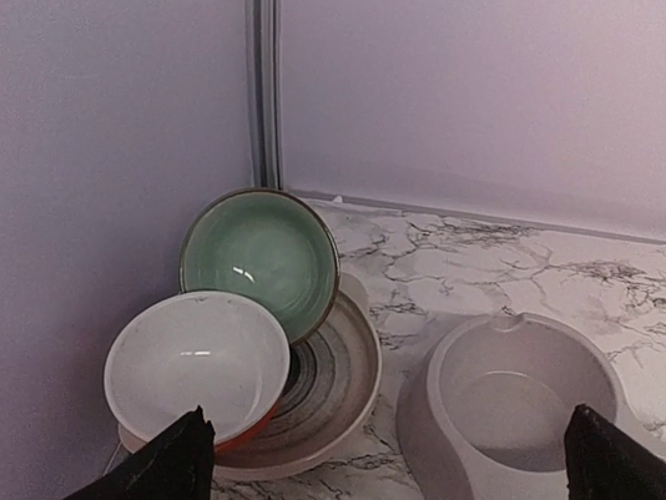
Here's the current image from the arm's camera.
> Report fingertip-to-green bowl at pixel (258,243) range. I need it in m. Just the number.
0.244
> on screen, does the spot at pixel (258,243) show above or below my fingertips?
above
